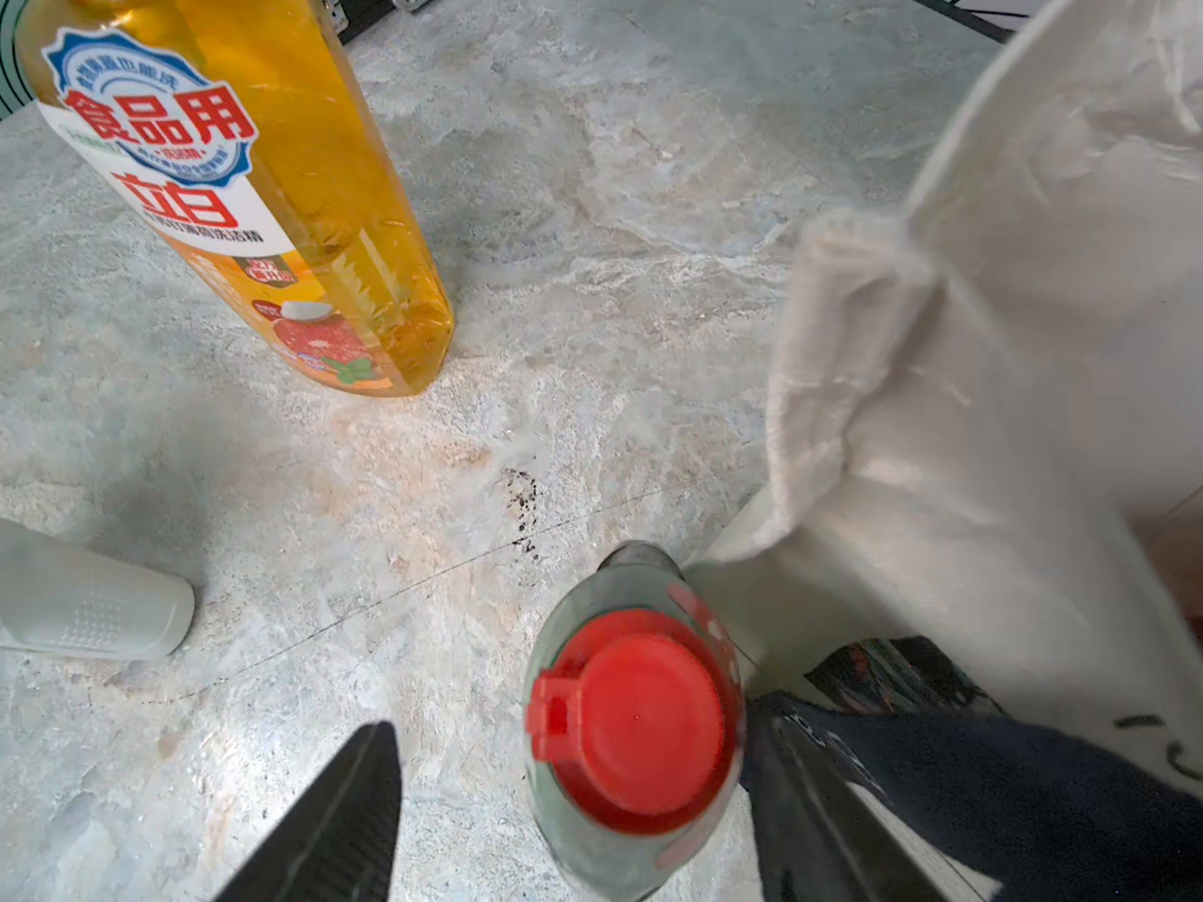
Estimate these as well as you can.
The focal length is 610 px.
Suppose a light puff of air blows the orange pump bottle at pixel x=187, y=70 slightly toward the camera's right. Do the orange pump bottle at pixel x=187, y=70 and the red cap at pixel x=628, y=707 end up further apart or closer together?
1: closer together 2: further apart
1
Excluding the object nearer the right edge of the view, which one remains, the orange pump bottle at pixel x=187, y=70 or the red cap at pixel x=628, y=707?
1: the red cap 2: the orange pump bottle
2
